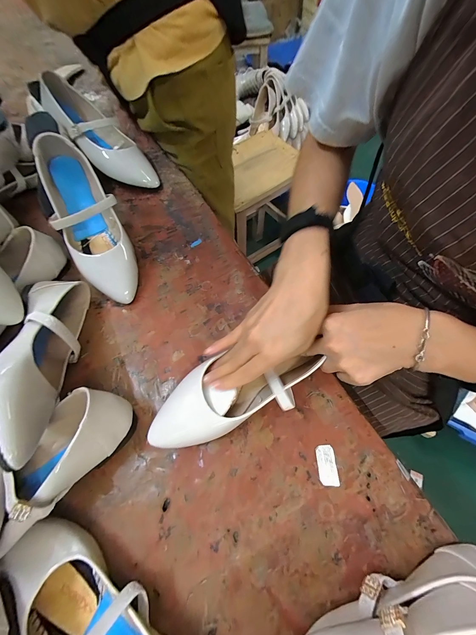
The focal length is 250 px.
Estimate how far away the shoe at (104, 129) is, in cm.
46.1
